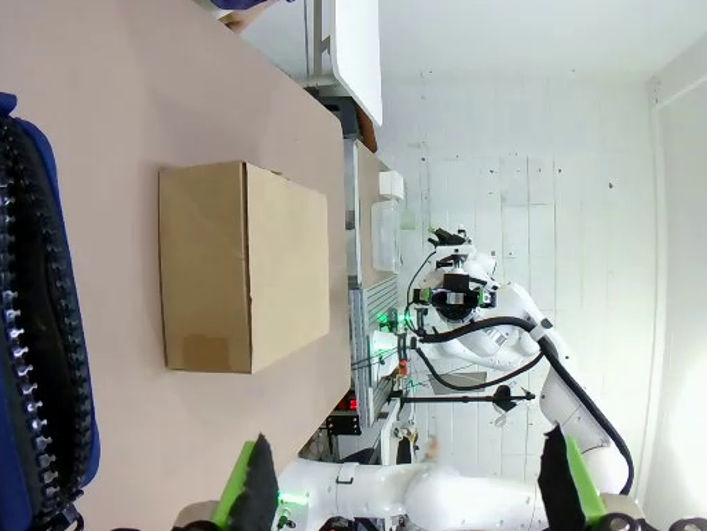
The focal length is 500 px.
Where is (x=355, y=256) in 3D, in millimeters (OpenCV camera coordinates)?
(8, -35, 1918)

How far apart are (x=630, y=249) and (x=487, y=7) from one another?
6.429 feet

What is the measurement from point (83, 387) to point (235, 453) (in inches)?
15.39

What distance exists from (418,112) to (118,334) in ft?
10.57

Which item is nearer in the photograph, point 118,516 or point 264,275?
point 118,516

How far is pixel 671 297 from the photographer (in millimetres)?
2916

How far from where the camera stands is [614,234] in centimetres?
314.3

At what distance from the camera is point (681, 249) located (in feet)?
9.04

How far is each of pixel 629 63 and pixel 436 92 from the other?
1.32 m

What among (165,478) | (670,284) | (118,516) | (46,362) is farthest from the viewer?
(670,284)

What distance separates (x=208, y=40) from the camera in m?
0.51

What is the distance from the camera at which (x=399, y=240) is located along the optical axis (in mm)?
2489

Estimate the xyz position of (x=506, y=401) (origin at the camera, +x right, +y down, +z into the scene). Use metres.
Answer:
(0.733, 0.646, 2.245)

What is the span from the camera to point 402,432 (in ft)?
7.23

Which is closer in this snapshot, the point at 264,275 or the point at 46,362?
the point at 46,362

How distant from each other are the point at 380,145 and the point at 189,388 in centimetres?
312.4

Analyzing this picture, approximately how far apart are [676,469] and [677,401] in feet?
1.59

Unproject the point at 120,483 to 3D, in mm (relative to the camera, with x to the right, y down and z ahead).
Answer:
(-191, 173, 345)

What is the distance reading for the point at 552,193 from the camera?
3.20 metres

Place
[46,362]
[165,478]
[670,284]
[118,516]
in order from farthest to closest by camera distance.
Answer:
[670,284]
[165,478]
[118,516]
[46,362]

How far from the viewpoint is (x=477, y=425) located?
3.43m

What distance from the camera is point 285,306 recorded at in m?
0.49

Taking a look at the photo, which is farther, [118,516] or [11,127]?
[118,516]
